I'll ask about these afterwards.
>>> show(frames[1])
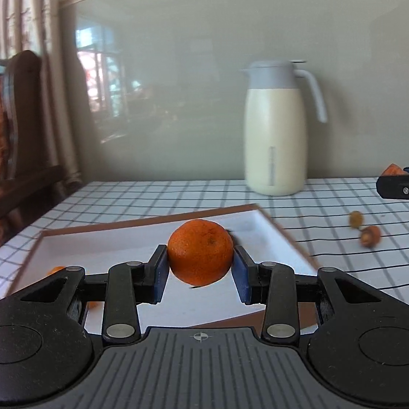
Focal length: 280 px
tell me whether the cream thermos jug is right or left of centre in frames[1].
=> right
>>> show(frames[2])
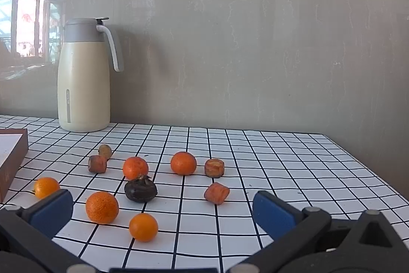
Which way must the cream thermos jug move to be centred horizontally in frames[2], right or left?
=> right
